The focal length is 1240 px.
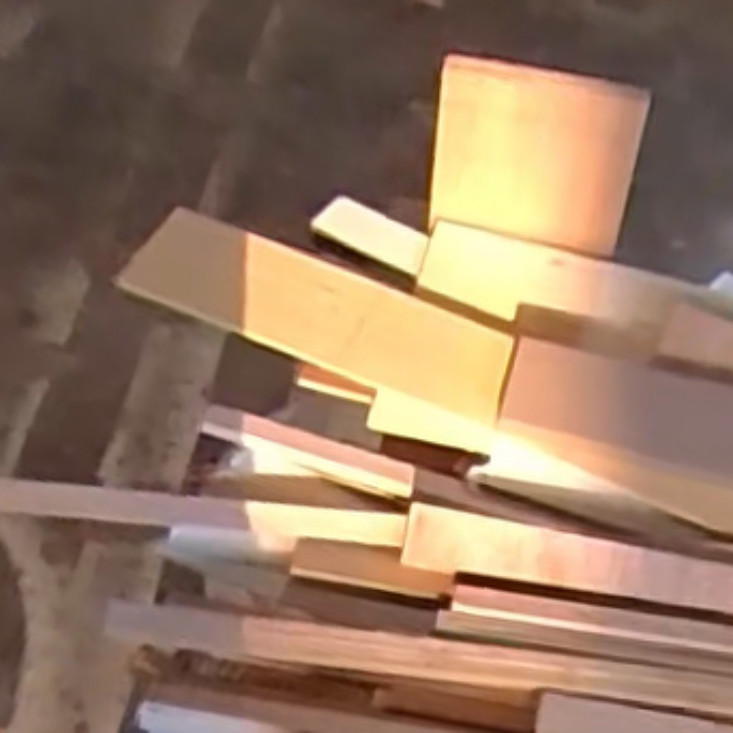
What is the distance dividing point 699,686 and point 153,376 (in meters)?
1.23

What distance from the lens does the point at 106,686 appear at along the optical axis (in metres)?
1.54

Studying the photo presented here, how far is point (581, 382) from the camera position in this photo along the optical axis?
0.73 meters

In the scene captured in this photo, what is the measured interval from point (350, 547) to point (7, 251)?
55.52 inches

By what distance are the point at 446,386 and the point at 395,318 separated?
59 millimetres

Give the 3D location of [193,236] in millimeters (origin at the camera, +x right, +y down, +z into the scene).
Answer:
(-105, -78, 818)

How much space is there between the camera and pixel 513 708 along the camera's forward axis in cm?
61.7

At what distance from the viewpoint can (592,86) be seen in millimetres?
725

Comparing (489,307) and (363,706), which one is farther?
(489,307)

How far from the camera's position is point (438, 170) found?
0.82m

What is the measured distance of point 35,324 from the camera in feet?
6.12

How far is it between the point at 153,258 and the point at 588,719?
389mm

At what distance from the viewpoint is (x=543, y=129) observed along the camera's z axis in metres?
0.76

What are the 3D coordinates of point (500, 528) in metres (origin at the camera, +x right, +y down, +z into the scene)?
(0.073, 0.089, 0.676)

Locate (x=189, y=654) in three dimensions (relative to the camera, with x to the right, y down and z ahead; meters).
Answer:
(-0.093, 0.153, 0.663)

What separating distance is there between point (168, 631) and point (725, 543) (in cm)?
30.5

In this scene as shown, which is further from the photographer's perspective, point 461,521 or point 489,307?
point 489,307

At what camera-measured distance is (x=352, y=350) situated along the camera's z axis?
75.8 cm

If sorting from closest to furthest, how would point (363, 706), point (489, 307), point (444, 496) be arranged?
point (363, 706) → point (444, 496) → point (489, 307)

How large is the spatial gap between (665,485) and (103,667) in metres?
1.02

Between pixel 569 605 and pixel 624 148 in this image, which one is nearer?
pixel 569 605

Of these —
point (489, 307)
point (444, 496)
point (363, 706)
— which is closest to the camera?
point (363, 706)

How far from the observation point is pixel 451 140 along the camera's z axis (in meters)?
0.80
